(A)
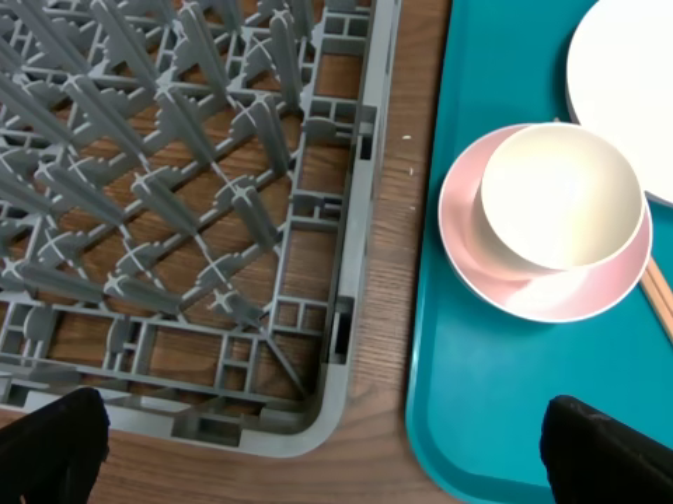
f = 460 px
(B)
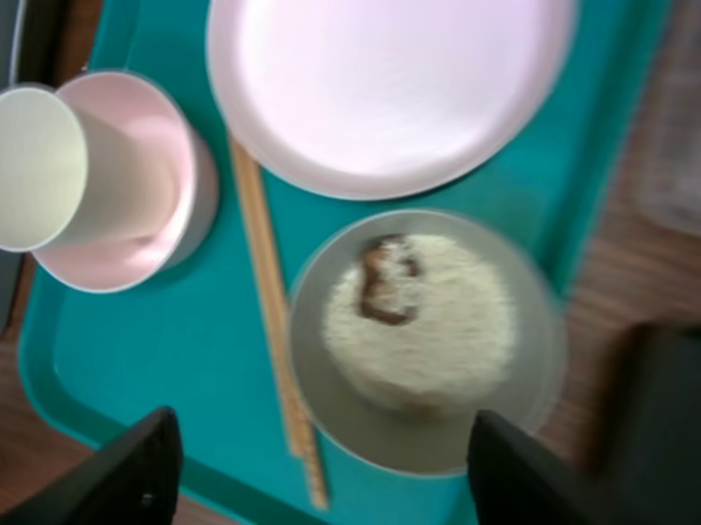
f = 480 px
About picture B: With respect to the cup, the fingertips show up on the right side of the frame.
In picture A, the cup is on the right.
